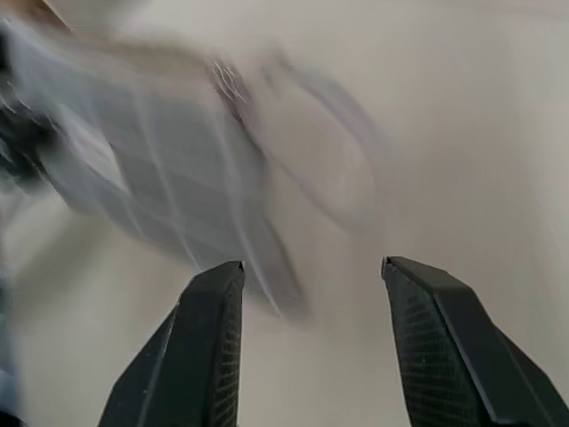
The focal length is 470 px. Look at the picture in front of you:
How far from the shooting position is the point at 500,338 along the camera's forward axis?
6.4cm

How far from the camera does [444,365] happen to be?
6.5cm

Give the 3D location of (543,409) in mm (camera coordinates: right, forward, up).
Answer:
(32, 56, -24)

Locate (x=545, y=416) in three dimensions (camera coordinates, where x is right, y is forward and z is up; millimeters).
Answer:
(32, 55, -25)

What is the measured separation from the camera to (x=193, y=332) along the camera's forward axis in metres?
0.067

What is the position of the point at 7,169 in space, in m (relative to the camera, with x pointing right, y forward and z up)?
(-0.176, 0.301, 0.028)

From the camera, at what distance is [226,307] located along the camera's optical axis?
0.240ft

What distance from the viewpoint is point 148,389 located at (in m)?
0.060

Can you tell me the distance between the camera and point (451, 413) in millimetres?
63

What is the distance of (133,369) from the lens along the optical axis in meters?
0.065

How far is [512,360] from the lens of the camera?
6.0 centimetres

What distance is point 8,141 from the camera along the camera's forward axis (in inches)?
11.28
